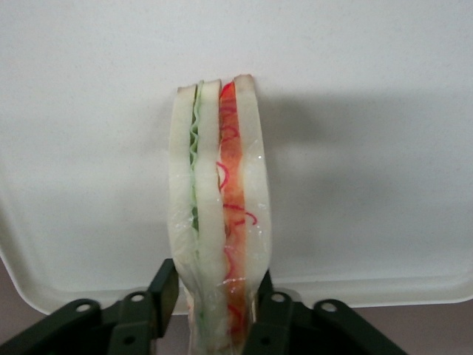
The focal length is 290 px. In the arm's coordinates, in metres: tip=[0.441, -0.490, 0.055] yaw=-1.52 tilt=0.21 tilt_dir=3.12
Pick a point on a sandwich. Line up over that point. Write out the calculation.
Sandwich: pixel (220, 222)
Where the gripper would land: (217, 273)
Gap right in the image ≈ 0.004 m
Gap up in the image ≈ 0.041 m
Image right, in the arm's axes = (cos(yaw), sin(yaw)) = (cos(-1.52), sin(-1.52)) = (0.051, -0.999)
Image up, in the arm's axes = (-sin(yaw), cos(yaw)) = (0.999, 0.051)
Move = gap right × image right + gap up × image up = 0.004 × (0.051, -0.999) + 0.041 × (0.999, 0.051) = (0.041, -0.002) m
New position = tip + move = (0.441, -0.490) + (0.041, -0.002) = (0.482, -0.492) m
Distance to move = √(0.041² + (-0.002)²) = 0.041 m
Lined up before the move (within 0.02 m)? 0.041 ≥ 0.02, so no
